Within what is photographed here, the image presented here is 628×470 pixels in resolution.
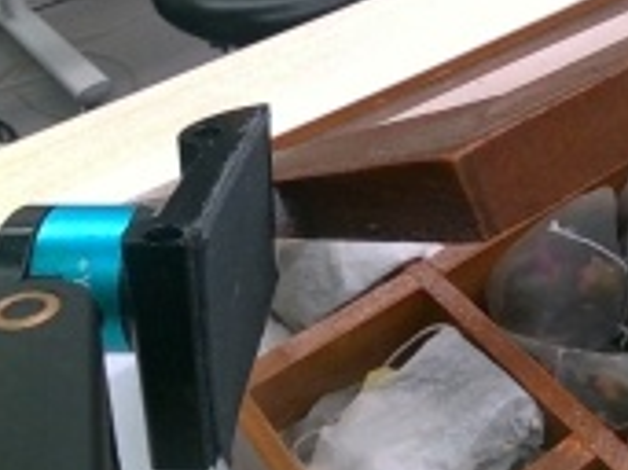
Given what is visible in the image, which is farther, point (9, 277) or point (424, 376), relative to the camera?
point (424, 376)

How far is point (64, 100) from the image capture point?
1.595m

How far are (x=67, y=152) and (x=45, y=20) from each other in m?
1.585

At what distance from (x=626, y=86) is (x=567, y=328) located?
147 mm

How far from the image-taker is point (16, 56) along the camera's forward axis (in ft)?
5.669

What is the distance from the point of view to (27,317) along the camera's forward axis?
0.234ft

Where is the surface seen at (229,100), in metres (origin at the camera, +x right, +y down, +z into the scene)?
(-0.043, -0.069, 0.411)

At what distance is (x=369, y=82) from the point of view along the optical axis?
41.5 cm

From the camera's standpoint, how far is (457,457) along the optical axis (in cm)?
18.9

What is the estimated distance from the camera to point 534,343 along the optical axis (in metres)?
0.212

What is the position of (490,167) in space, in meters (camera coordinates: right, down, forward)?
(0.017, -0.007, 0.076)

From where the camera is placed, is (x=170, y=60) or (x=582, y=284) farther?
(x=170, y=60)

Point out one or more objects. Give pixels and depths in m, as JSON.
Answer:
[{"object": "tea bags", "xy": [416, 438], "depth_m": 0.192}]

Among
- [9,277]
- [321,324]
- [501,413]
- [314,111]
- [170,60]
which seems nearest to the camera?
[9,277]

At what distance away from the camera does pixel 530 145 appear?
0.253ft

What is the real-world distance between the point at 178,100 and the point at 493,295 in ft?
0.771

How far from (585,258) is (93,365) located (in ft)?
0.624

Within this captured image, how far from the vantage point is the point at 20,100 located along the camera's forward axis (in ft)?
5.284
